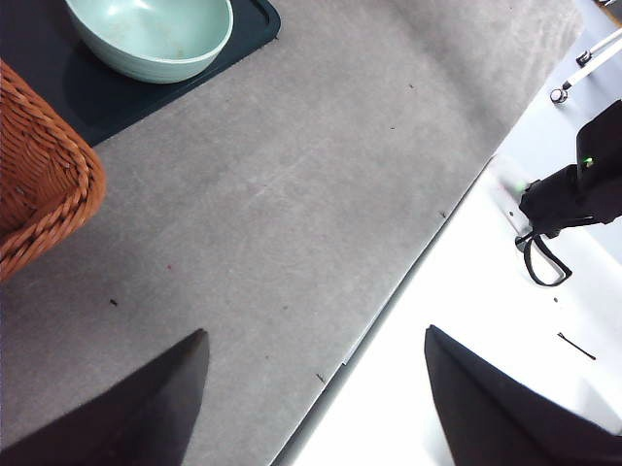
Need to know: does aligning with the basket at x=39, y=184 require a leftward move of the jaws? -> yep
Need the left-right offset of the bowl at x=151, y=34 wrt the fingertips. No need to be exact. -> 6 inches left
How far is the bowl at x=151, y=34 from where the picture was taken? No need to be exact. -> 15 inches
